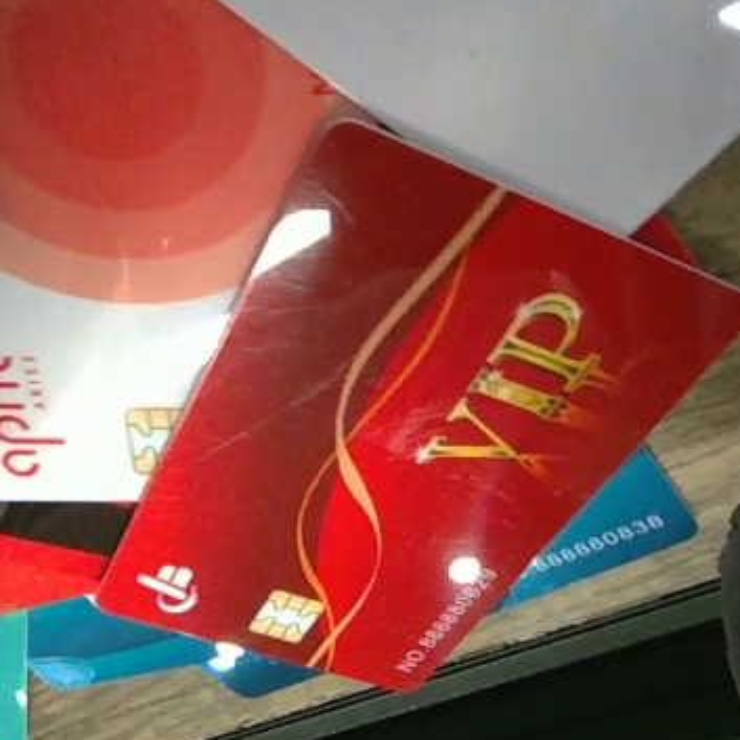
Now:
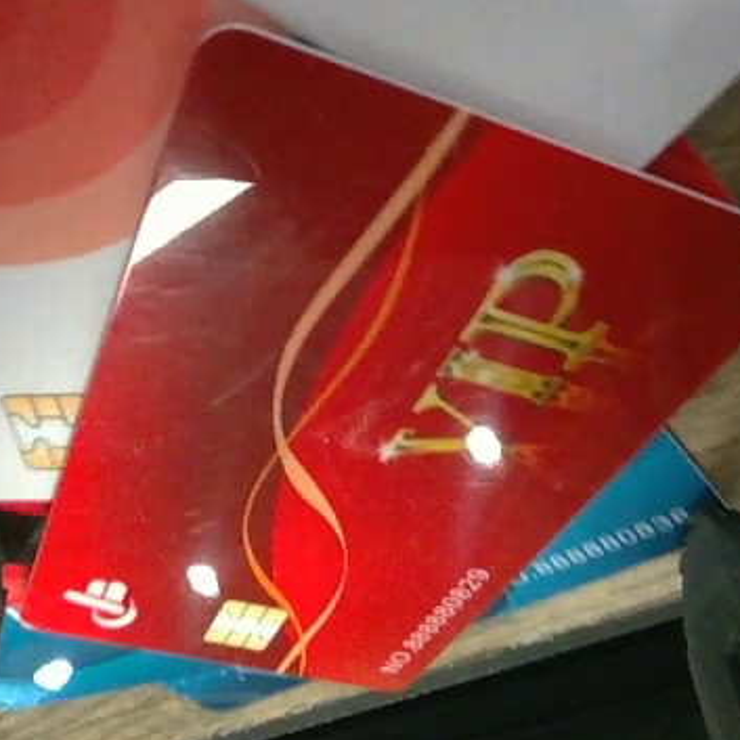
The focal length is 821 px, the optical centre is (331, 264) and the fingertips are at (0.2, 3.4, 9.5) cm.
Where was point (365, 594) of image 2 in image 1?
[392, 588]
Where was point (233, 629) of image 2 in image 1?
[275, 620]
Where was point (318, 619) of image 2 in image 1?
[350, 612]
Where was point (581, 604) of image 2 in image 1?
[570, 603]
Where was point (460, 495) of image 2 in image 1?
[478, 497]
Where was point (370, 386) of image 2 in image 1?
[414, 398]
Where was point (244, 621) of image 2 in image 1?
[286, 612]
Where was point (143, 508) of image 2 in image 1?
[217, 501]
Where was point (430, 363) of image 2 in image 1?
[463, 380]
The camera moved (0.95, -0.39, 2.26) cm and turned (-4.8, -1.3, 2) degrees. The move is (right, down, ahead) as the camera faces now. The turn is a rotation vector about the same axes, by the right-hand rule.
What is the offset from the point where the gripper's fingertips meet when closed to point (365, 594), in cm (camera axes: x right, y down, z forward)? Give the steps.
In image 1: (392, 588)
Lens distortion: small
Corrected for the turn = (392, 588) rotated by (4.8, 1.3, -2) degrees = (419, 509)
Shift in y = 509 - 594 = -85 px
Pixels from centre = 509 - 264 = 245 px
Depth = (focal length * move down - pixels from centre * move ahead) / shift = (821 * (-0.39) - 245 * 2.26) / (-85) = (-320.19 - 553.7) / (-85) = -873.89 / (-85) = 10.3 cm
Right of the camera = (x - centre x) * depth / focal length = (365 - 331) * 10.3 / 821 = 0.4 cm
Down from the camera = (y - centre y) * depth / focal length = (594 - 264) * 10.3 / 821 = 4.1 cm
Offset = (right, down, depth) - fingertips = (0.4, 4.1, 10.3) - (0.2, 3.4, 9.5) = (0.2, 0.7, 0.8) cm
Between the fingers? yes
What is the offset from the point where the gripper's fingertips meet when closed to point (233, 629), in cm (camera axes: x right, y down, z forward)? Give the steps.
In image 1: (275, 620)
Lens distortion: small
Corrected for the turn = (275, 620) rotated by (4.8, 1.3, -2) degrees = (306, 542)
Shift in y = 542 - 629 = -87 px
Pixels from centre = 542 - 264 = 278 px
Depth = (focal length * move down - pixels from centre * move ahead) / shift = (821 * (-0.39) - 278 * 2.26) / (-87) = (-320.19 - 628.28) / (-87) = -948.47 / (-87) = 10.9 cm
Right of the camera = (x - centre x) * depth / focal length = (233 - 331) * 10.9 / 821 = -1.3 cm
Down from the camera = (y - centre y) * depth / focal length = (629 - 264) * 10.9 / 821 = 4.8 cm
Offset = (right, down, depth) - fingertips = (-1.3, 4.8, 10.9) - (0.2, 3.4, 9.5) = (-1.5, 1.4, 1.4) cm
Between the fingers? no
